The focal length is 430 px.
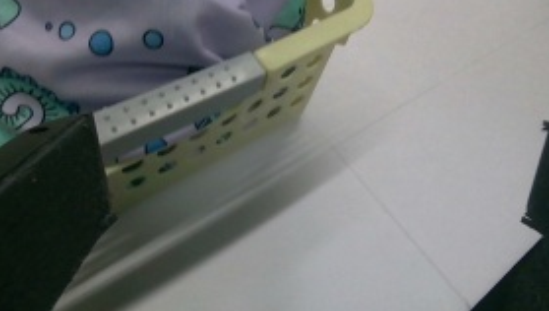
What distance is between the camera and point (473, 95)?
280 millimetres

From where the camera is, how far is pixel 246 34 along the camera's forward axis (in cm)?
15.6

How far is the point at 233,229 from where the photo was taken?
203 millimetres

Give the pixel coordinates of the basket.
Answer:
(305, 60)

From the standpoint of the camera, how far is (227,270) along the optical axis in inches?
7.55

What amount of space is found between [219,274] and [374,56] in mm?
176

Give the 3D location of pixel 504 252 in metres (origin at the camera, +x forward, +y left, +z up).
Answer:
(0.221, -0.123, -0.052)

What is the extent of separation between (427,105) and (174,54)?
180 millimetres

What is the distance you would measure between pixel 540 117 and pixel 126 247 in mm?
270

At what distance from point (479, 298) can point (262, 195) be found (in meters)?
0.12

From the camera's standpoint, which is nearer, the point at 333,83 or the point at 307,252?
the point at 307,252

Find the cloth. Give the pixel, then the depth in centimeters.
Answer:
[117, 22], 13.8 centimeters

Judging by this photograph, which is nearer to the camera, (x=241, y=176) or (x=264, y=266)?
(x=264, y=266)

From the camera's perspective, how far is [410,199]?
228 millimetres

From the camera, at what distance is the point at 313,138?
238 millimetres

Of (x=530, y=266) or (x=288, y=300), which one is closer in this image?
(x=288, y=300)

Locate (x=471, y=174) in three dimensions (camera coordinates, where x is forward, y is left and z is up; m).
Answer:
(0.245, -0.115, -0.011)

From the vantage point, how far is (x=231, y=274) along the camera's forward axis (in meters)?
0.19

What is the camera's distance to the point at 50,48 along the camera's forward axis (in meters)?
0.14
